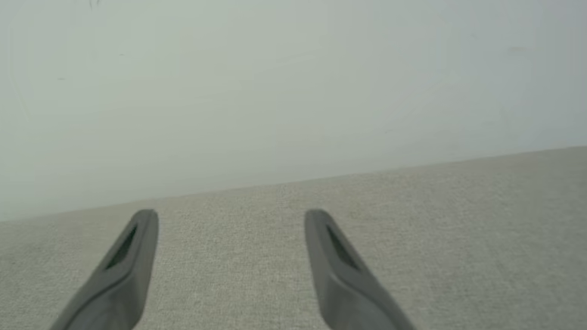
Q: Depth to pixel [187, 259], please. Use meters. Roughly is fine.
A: 0.32 m
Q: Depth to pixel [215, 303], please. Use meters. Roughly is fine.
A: 0.27 m
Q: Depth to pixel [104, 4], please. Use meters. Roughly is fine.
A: 0.51 m
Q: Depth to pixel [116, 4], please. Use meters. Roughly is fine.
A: 0.51 m
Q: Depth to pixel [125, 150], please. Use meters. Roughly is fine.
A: 0.60 m
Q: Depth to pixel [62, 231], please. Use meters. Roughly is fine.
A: 0.41 m
